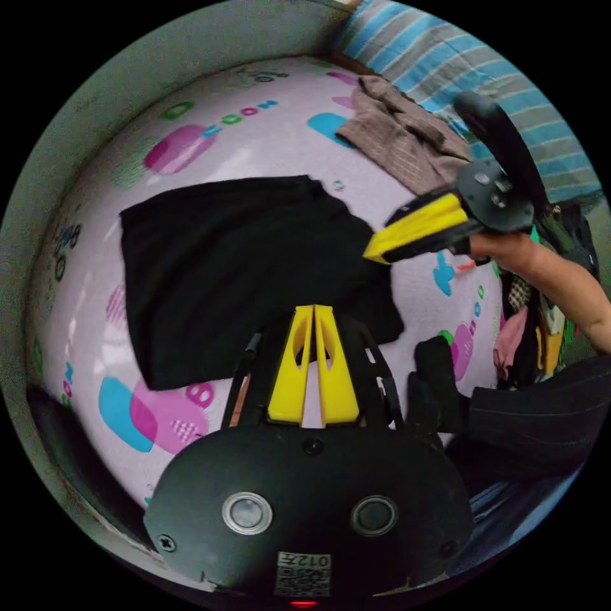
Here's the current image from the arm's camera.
Checking: how far is the surface at (204, 231) from my camera right now? I need it in cm. Roughly 18.3 centimeters
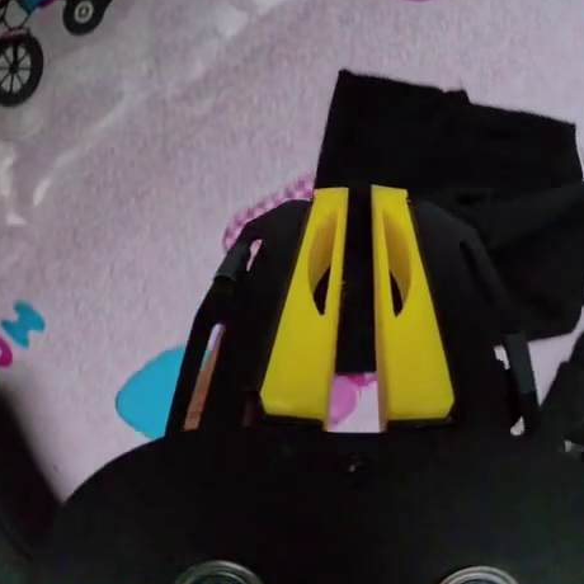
Checking: how far is the surface at (220, 37) from my camera right now? I need it in cm. Roughly 19.3 centimeters
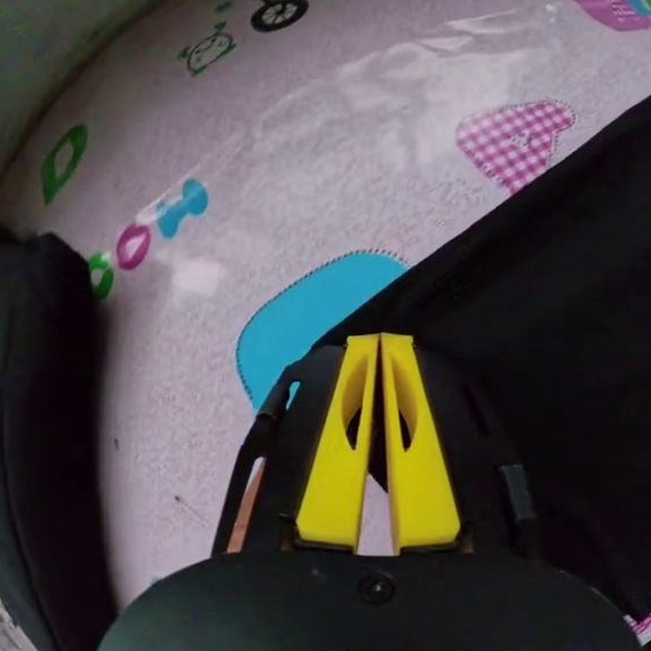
Checking: how far is the surface at (453, 507) from my camera right now? I need it in cm. Roughly 6.1 centimeters
